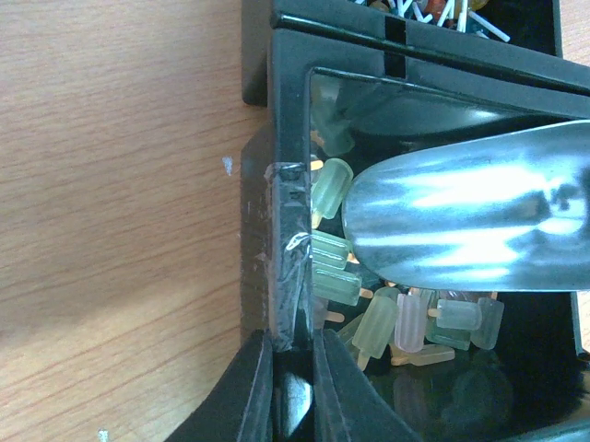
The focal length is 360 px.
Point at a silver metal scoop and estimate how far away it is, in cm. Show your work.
Location: (486, 215)
Edges: (466, 142), (466, 290)
Size in the image = 290 - 142 = 148 px
True size ~ 5.8 cm
Distance from the camera = focal length * true size / size in the image = 360 * 5.8 / 148 = 14.1 cm
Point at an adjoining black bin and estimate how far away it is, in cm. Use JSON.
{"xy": [402, 103], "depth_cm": 11.5}
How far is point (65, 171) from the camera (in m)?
0.14
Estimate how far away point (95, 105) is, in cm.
14.2
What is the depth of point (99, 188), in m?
0.14
